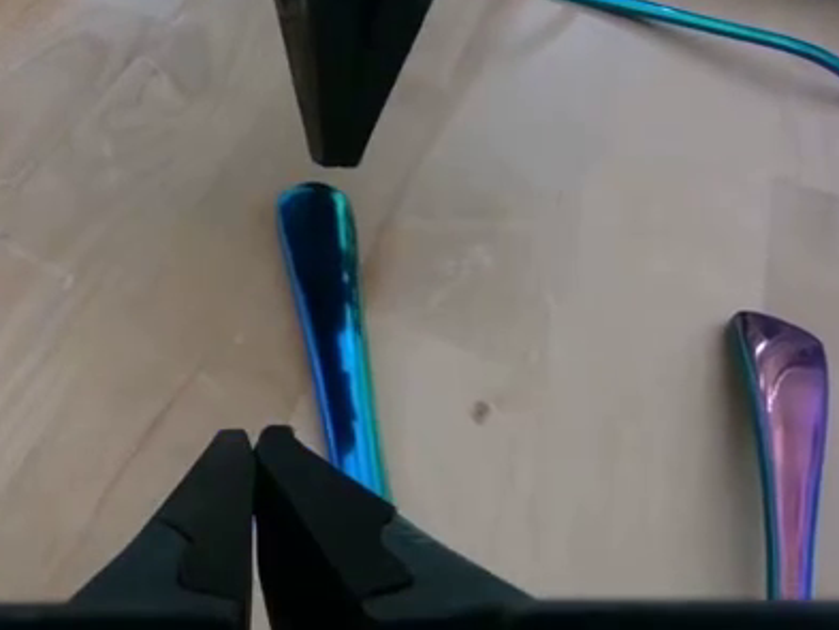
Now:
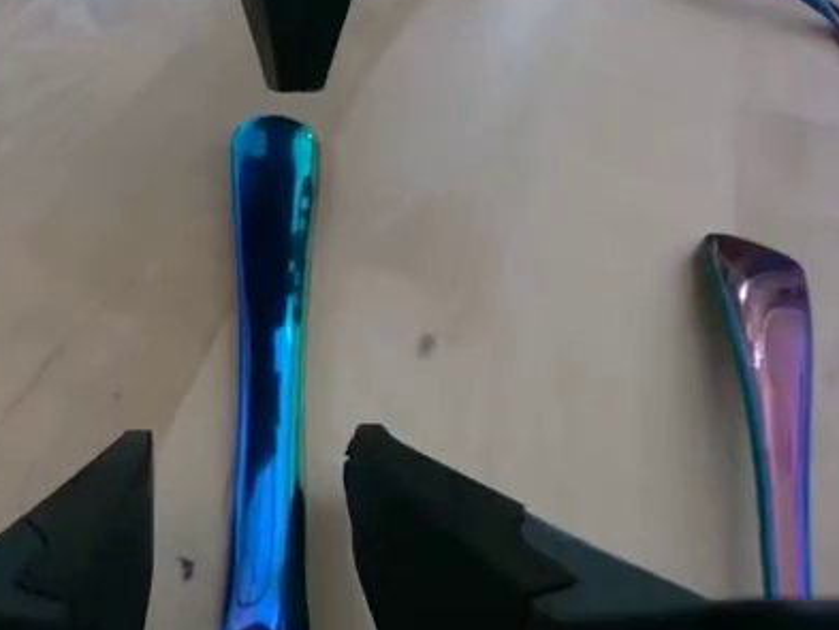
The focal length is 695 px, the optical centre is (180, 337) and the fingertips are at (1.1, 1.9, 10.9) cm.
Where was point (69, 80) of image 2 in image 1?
[159, 154]
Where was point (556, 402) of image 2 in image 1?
[594, 469]
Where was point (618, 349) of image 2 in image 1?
[651, 419]
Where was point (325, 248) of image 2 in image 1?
[388, 318]
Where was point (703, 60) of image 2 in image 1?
[741, 136]
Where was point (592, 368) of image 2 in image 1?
[628, 437]
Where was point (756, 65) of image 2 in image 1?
[792, 141]
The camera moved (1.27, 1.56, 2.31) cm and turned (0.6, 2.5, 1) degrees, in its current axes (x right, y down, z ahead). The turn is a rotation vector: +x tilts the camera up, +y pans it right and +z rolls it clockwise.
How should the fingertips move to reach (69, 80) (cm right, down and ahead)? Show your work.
In image 1: (159, 154)
Lens distortion: small
With the camera's turn undone = (159, 154) rotated by (-0.6, -2.5, -1) degrees = (126, 162)
Parallax in y = 162 - 80 = 82 px
Pixels from centre = 162 - 337 = -175 px
Depth = (focal length × move down - pixels from centre × move ahead) / parallax = (695 × 1.56 - (-175) × 2.31) / 82 = (1084.2 - (-404.25)) / 82 = 1488.45 / 82 = 18.2 cm
Right of the camera = (x - centre x) × depth / focal length = (69 - 180) × 18.2 / 695 = -2.9 cm
Down from the camera = (y - centre y) × depth / focal length = (80 - 337) × 18.2 / 695 = -6.7 cm
Offset = (right, down, depth) - fingertips = (-2.9, -6.7, 18.2) - (1.1, 1.9, 10.9) = (-4.0, -8.6, 7.3) cm
If I closed now, would that point be between the fingertips? no
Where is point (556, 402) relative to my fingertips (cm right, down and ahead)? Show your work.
In image 1: (594, 469)
Lens distortion: small
With the camera's turn undone = (594, 469) rotated by (-0.6, -2.5, -1) degrees = (557, 466)
Parallax in y = 466 - 402 = 64 px
Pixels from centre = 466 - 337 = 129 px
Depth = (focal length × move down - pixels from centre × move ahead) / parallax = (695 × 1.56 - 129 × 2.31) / 64 = (1084.2 - 297.99) / 64 = 786.21 / 64 = 12.3 cm
Right of the camera = (x - centre x) × depth / focal length = (556 - 180) × 12.3 / 695 = 6.7 cm
Down from the camera = (y - centre y) × depth / focal length = (402 - 337) × 12.3 / 695 = 1.2 cm
Offset = (right, down, depth) - fingertips = (6.7, 1.2, 12.3) - (1.1, 1.9, 10.9) = (5.6, -0.7, 1.4) cm
If I closed now, would that point be between the fingertips? no
